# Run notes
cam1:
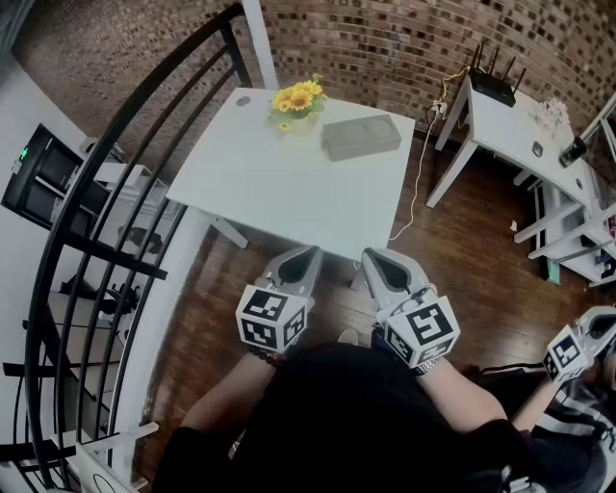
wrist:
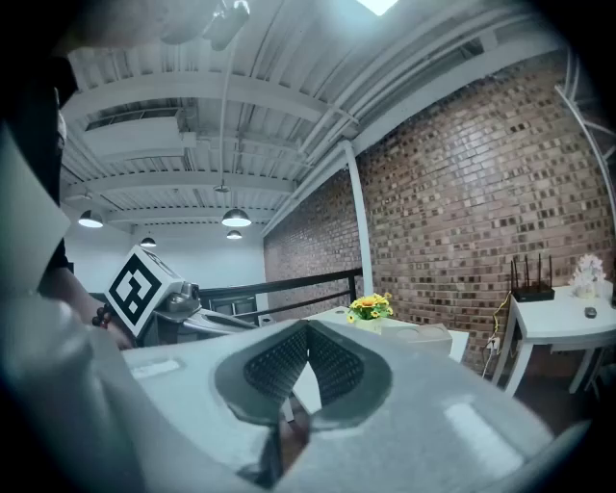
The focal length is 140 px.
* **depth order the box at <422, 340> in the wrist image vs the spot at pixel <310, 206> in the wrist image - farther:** spot at pixel <310, 206> in the wrist image
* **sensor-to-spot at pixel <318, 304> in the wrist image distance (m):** 2.45
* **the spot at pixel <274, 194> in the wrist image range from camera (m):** 3.61
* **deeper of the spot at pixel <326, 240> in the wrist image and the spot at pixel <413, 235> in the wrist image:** spot at pixel <326, 240> in the wrist image
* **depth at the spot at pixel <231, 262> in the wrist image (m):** 4.91
